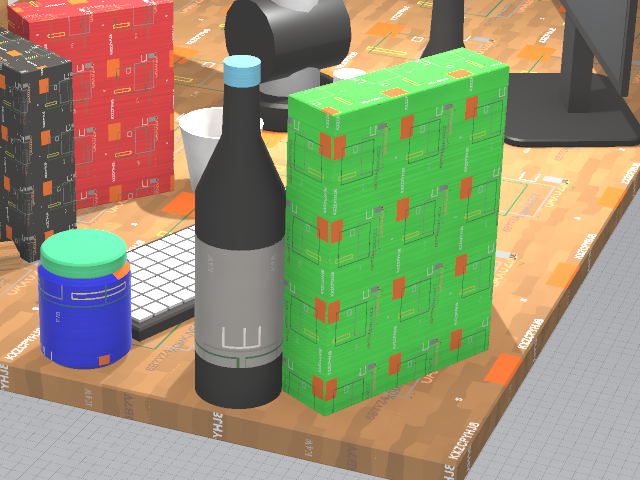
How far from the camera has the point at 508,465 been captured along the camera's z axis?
311.7 cm

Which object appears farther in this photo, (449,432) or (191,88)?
(191,88)

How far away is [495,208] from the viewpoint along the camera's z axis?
167.4 centimetres

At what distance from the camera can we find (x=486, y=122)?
64.04 inches

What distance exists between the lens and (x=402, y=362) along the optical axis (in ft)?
5.459

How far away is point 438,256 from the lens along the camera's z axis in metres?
1.646

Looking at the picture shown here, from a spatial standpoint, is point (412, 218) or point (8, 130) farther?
point (8, 130)

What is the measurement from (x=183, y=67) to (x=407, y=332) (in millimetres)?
828

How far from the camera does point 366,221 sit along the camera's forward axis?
61.84 inches

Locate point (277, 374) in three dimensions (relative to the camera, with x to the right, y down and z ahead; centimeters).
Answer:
(-3.7, 11.6, 164.0)

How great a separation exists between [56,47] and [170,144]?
0.584ft

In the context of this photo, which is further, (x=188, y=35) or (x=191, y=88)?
(x=188, y=35)

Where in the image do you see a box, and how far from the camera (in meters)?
(391,225), 1.593 meters

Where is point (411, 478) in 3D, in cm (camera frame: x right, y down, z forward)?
(7.6, 19.7, 158.0)

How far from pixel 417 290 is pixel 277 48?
1.910 feet

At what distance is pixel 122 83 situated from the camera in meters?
1.959

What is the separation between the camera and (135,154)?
2.000 meters

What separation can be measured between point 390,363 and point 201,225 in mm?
214
